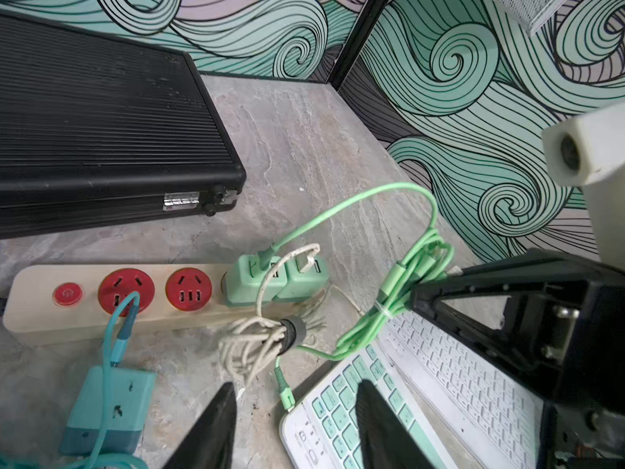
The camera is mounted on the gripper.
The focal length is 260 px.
How much extra distance from the camera does pixel (316,29) have compared with the power strip located at (49,320)?
Answer: Pixel (316,29) sits 422 mm further back.
Tell me if pixel (412,130) is nearer to the camera than 1000 mm. (yes/no)
Answer: yes
For this image, determine the depth of pixel (605,60).
Answer: About 447 mm.
Between the power strip located at (49,320) and pixel (412,130), what's the distance?
Answer: It's about 700 mm.
Range to pixel (366,69)?
Answer: It's about 678 mm away.
Depth check: is pixel (445,315) in front of pixel (197,215) from the camera's point of view? (yes/no)
Answer: yes
Tell me the distance from the viewpoint to pixel (424,53).
Answer: It's roughly 592 mm from the lens.
